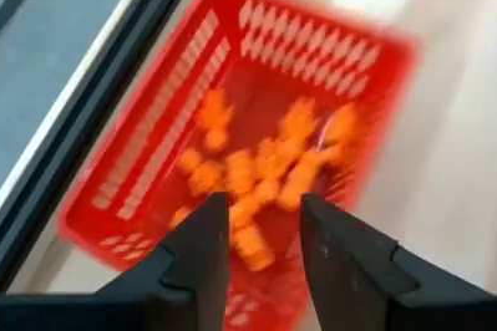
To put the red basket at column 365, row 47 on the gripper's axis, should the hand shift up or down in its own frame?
up
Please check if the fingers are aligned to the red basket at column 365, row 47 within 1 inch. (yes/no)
no
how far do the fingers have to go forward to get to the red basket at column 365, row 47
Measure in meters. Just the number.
0.10
